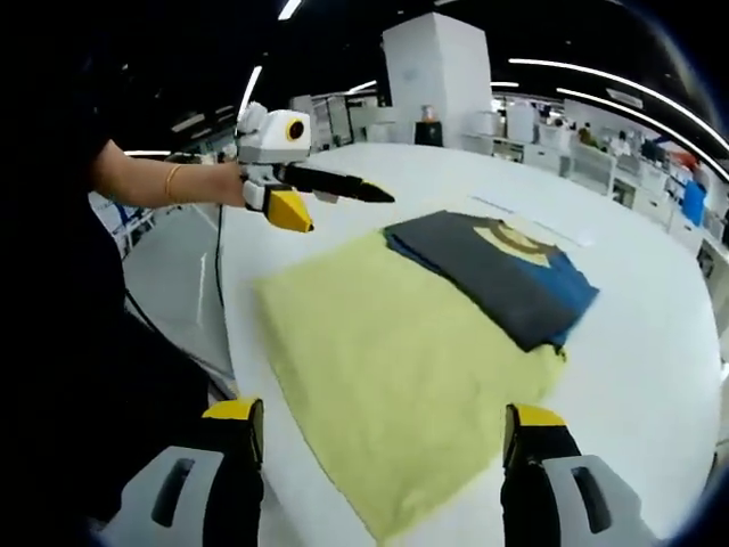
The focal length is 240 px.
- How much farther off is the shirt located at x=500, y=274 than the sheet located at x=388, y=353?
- 6.3 cm.
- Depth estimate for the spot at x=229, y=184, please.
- 22.2 cm.
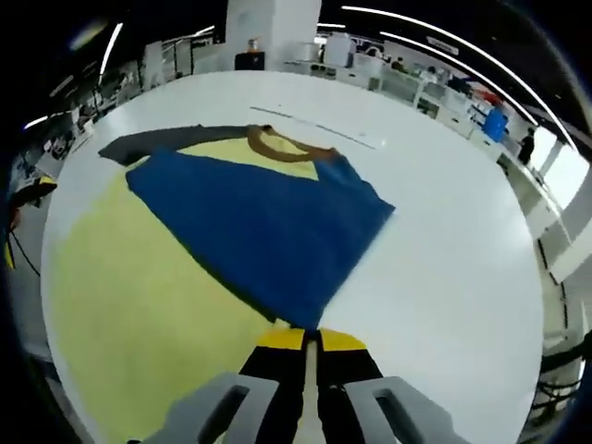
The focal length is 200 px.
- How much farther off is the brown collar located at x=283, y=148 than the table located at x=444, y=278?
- 8.2 cm.
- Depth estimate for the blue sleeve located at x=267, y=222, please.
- 16.1 cm.
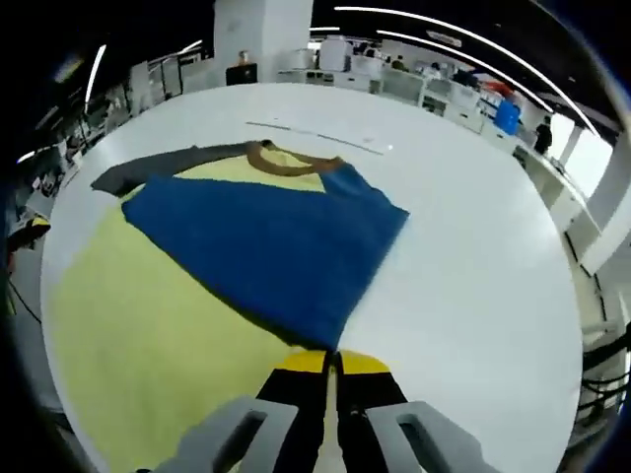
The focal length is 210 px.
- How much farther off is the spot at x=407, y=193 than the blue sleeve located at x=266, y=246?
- 7.3 cm.
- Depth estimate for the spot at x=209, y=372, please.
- 10.0 cm.
